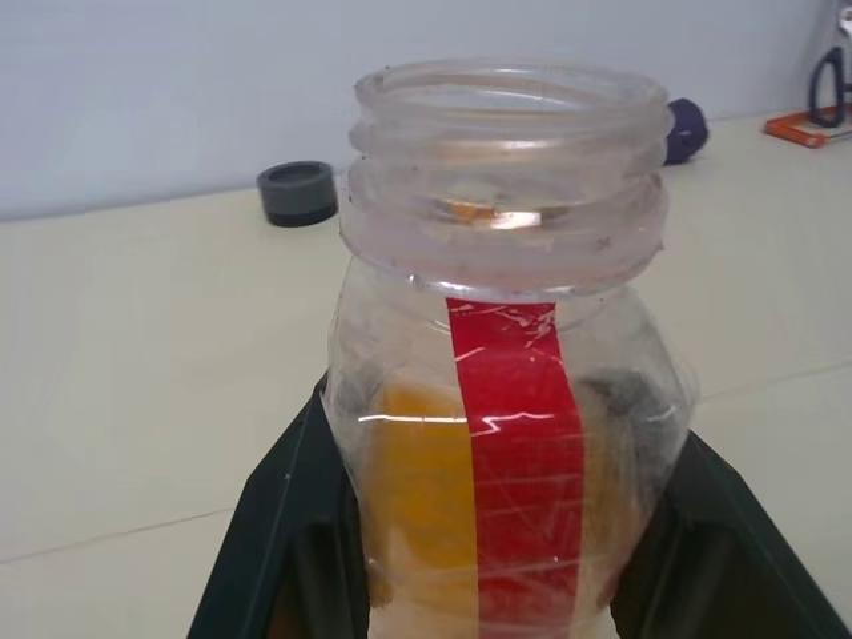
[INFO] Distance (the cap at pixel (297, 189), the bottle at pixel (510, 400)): 402 millimeters
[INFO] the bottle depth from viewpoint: 61 millimeters
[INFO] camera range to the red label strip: 59 millimeters
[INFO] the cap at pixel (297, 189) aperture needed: 62 millimeters
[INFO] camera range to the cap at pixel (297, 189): 428 millimeters
